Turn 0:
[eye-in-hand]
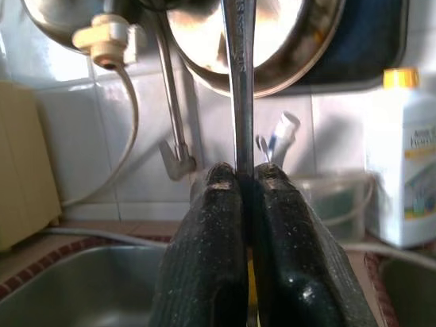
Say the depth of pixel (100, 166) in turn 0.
61.3 centimeters
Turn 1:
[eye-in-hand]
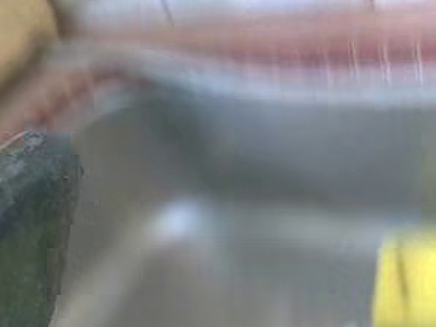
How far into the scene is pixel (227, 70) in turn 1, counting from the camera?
38.7 centimeters
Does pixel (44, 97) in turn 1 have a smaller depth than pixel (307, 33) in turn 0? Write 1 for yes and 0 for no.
0
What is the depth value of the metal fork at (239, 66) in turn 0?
8.5 centimeters
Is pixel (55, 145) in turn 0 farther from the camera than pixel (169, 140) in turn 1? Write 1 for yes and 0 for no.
1
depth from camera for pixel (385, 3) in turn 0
38.7 centimeters
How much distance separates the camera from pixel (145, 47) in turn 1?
45.9 centimeters
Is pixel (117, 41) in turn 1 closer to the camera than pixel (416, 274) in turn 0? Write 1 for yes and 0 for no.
0
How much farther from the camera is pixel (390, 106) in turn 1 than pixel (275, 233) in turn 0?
25.3 centimeters
